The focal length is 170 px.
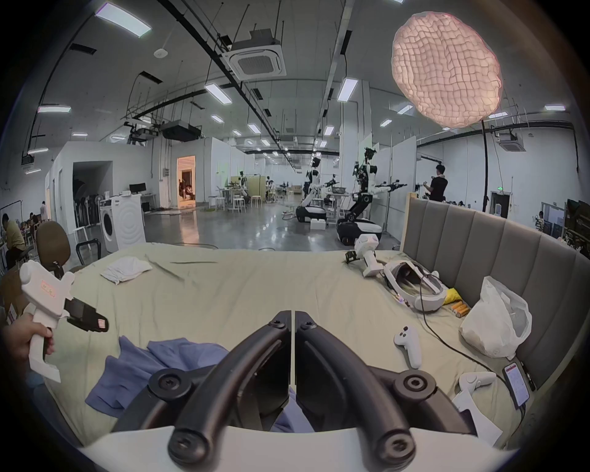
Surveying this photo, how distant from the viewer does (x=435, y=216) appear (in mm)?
671

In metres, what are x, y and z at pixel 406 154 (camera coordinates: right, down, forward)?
(1.777, -1.312, 2.230)

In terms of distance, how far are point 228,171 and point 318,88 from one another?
4.926 metres

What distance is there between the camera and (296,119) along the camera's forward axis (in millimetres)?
6457

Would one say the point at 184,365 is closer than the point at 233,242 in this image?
Yes

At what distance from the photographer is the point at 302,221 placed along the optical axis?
4023 mm

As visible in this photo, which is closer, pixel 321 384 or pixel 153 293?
pixel 321 384

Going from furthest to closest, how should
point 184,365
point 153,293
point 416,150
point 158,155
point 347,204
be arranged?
point 158,155 → point 347,204 → point 416,150 → point 153,293 → point 184,365

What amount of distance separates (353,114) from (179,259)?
646.7cm

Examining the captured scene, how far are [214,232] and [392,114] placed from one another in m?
7.482

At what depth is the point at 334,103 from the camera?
16.711ft

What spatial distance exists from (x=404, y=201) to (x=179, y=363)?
10.246 feet

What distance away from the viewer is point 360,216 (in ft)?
10.154

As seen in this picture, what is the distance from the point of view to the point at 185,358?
28.4cm

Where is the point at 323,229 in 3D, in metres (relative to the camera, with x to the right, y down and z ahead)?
(0.570, -0.140, 3.474)

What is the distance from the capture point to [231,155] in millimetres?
6658

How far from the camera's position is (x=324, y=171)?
670.7cm

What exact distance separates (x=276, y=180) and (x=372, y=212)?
164.15 inches

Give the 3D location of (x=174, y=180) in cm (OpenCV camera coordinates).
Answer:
(-509.7, -233.3, 595.7)

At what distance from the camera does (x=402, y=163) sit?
2.401 meters

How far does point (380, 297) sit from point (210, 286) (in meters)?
0.631

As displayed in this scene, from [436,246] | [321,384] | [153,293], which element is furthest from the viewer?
[436,246]

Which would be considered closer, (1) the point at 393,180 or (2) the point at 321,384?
(2) the point at 321,384
